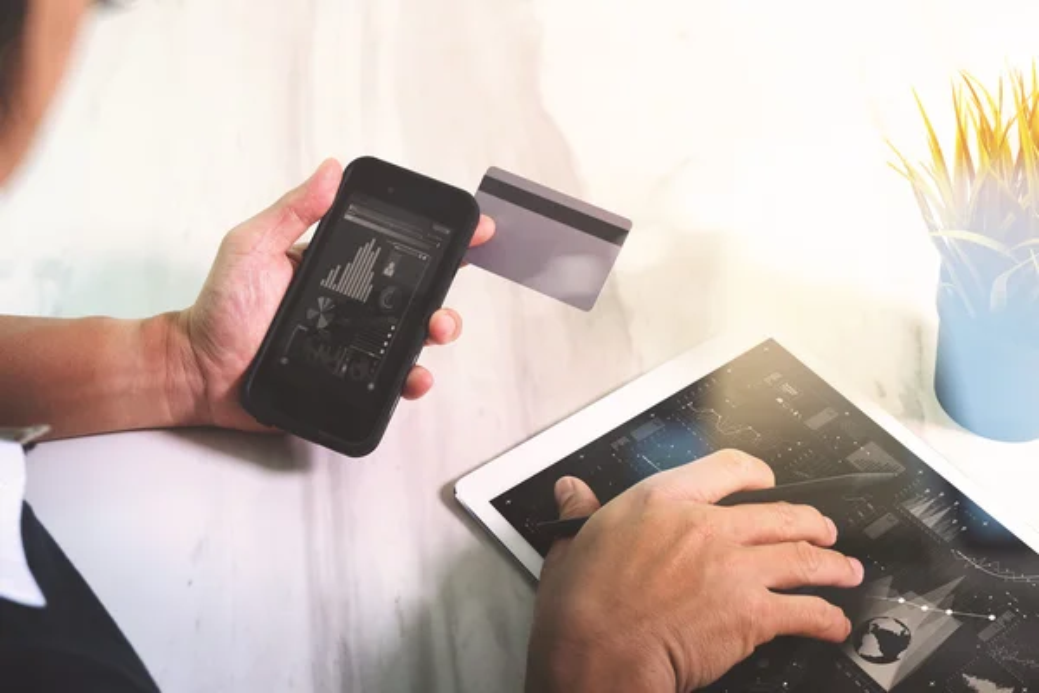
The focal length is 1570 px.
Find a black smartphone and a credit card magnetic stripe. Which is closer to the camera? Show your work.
Black smartphone: at (361, 307), depth ≈ 71.1 cm
Credit card magnetic stripe: at (556, 207), depth ≈ 79.3 cm
Comparison: 71.1 < 79.3
Closer: black smartphone
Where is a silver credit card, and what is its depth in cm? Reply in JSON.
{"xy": [548, 239], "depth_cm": 77.9}
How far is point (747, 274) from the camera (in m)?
0.773
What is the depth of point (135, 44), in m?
0.856
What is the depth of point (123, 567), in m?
0.665
